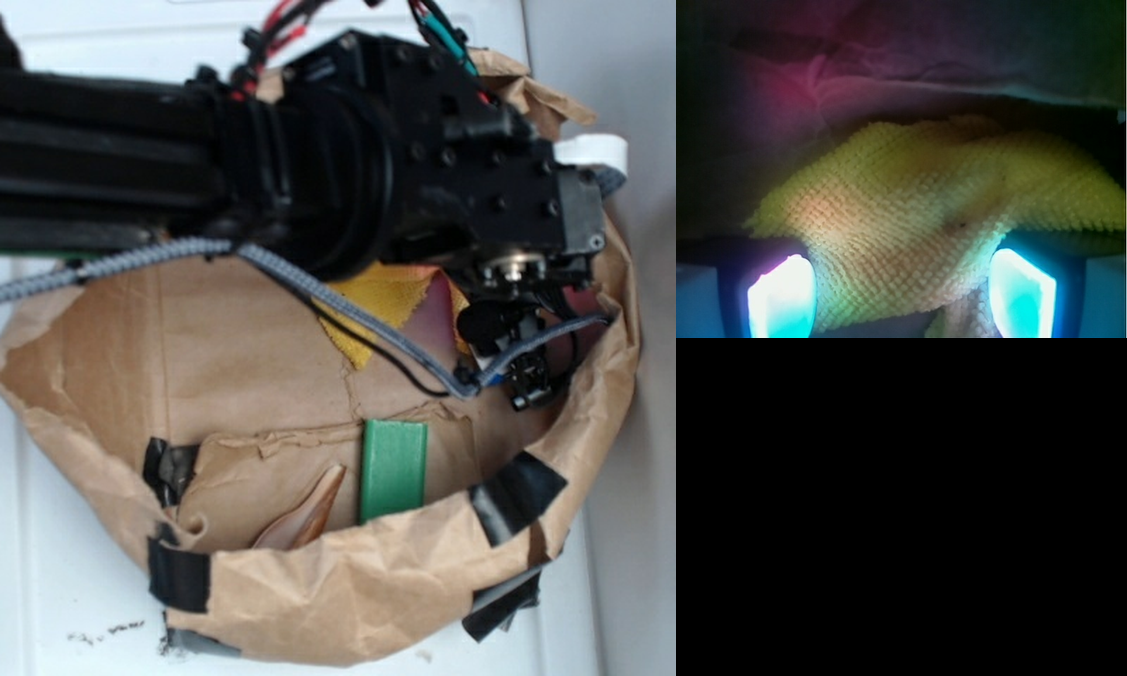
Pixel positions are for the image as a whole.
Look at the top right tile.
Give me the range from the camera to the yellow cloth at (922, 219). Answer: 0.075 metres
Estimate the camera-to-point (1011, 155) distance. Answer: 0.075 metres
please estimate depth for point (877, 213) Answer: 0.076 metres
